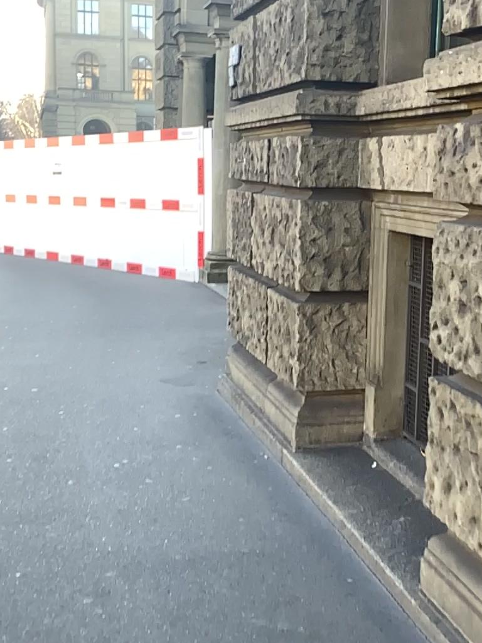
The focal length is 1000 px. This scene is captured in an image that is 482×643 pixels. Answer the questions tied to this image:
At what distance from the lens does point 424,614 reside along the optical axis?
3.27 meters

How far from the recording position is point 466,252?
9.55ft

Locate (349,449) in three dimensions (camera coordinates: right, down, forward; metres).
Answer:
(0.54, 0.64, 4.96)

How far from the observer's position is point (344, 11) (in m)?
4.66

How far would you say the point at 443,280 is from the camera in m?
3.03

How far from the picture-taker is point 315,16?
475 centimetres

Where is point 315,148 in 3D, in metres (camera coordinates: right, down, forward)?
(0.37, -0.85, 4.86)

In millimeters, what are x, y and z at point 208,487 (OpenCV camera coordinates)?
(-147, 757, 4611)

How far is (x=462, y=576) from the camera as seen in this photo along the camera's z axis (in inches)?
119

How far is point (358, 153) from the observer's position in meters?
4.66

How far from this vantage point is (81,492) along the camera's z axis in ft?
15.0

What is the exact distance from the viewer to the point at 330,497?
4392 millimetres
